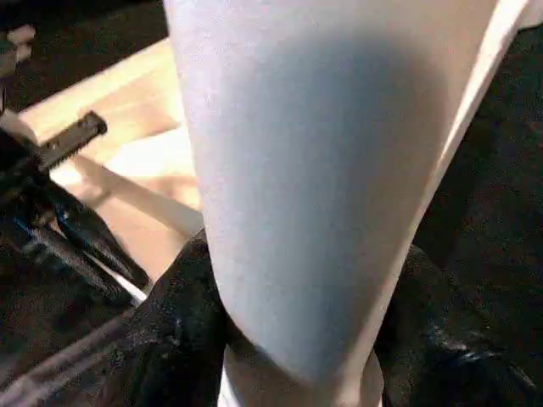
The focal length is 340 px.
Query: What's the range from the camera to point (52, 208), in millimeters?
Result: About 212 mm.
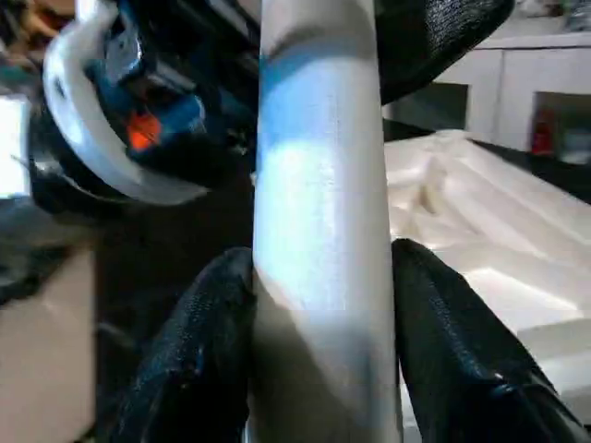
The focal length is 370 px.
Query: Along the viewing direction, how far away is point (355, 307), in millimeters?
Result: About 84 mm.
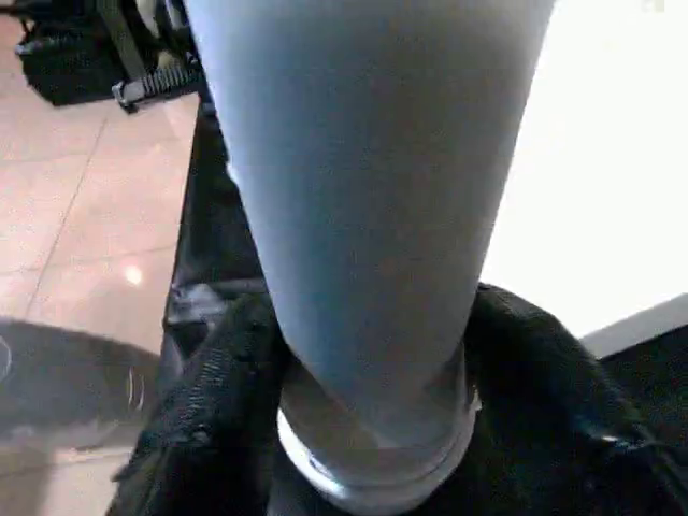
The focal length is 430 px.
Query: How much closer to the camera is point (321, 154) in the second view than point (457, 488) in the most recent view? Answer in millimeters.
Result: 42 mm.
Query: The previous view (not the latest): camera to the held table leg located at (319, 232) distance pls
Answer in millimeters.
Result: About 89 mm.
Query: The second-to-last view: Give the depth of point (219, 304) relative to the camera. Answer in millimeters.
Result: About 74 mm.
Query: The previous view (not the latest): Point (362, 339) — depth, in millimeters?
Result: About 82 mm.
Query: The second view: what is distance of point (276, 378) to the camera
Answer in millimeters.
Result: About 82 mm.
